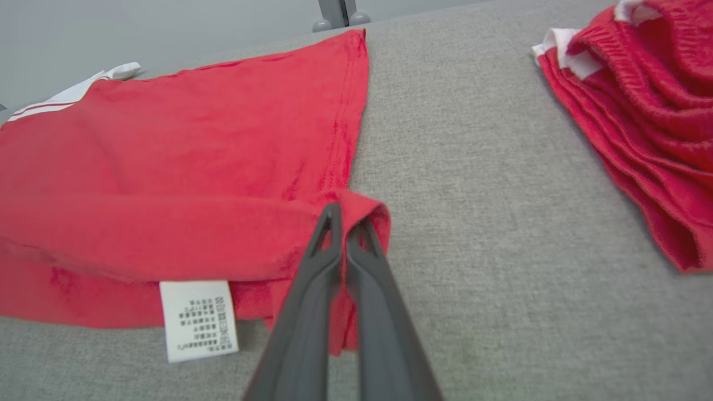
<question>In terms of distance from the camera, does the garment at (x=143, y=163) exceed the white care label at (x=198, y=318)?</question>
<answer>yes</answer>
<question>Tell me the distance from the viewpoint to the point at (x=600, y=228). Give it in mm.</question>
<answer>126 mm or so.</answer>
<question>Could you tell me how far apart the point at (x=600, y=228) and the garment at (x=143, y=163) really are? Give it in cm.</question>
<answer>About 25.8 cm apart.</answer>
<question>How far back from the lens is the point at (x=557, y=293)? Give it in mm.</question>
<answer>116 mm from the camera.</answer>
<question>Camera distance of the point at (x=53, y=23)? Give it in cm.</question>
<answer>That's 54.7 cm.</answer>
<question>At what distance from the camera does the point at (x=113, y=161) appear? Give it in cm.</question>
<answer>Roughly 20.2 cm.</answer>
